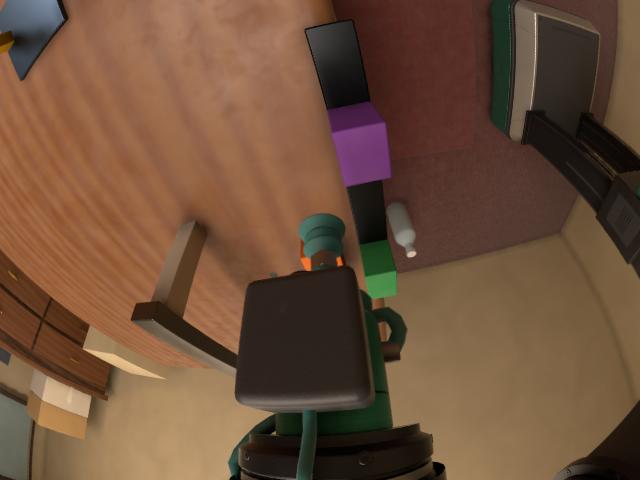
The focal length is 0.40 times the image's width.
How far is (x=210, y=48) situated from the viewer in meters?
0.163

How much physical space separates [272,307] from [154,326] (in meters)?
0.218

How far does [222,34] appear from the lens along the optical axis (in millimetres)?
155

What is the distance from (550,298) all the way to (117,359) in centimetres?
282.0

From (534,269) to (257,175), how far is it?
1.962 meters

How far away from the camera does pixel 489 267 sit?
1.506 m

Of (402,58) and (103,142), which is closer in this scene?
(103,142)

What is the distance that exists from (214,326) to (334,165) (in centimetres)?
49.5

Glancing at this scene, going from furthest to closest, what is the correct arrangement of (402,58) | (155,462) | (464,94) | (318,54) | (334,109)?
1. (155,462)
2. (464,94)
3. (402,58)
4. (334,109)
5. (318,54)

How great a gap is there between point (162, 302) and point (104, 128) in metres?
0.209

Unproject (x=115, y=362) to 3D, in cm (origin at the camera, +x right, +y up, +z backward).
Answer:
(-138.0, -82.7, -119.6)

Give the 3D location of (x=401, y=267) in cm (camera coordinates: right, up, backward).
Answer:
(54.3, -18.3, -164.0)

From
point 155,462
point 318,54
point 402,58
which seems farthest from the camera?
point 155,462

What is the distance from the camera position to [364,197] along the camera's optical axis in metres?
0.278

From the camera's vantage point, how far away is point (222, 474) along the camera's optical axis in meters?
1.004

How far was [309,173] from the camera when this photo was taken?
0.268 m

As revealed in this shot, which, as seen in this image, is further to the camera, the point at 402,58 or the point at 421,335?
the point at 421,335

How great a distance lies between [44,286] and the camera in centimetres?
45.6

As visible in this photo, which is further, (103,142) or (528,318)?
(528,318)

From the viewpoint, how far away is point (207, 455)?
1099 millimetres

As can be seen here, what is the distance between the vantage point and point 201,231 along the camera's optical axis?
1.031 feet

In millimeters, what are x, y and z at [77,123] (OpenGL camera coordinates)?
(-286, 137, -181)

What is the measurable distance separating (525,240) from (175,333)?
2135mm
